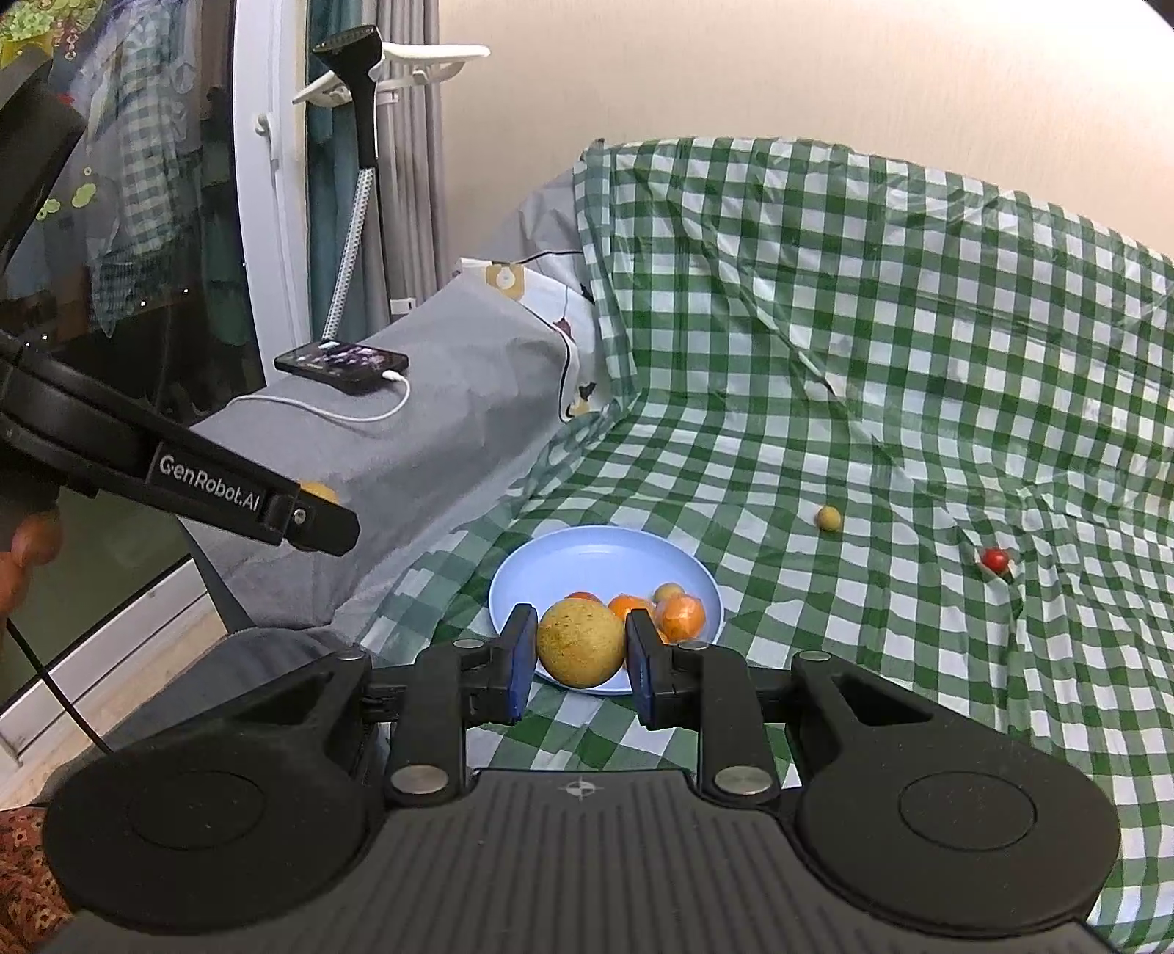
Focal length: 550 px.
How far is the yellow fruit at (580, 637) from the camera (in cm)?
14.4
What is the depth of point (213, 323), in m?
1.253
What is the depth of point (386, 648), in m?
0.405
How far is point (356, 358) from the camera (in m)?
0.518
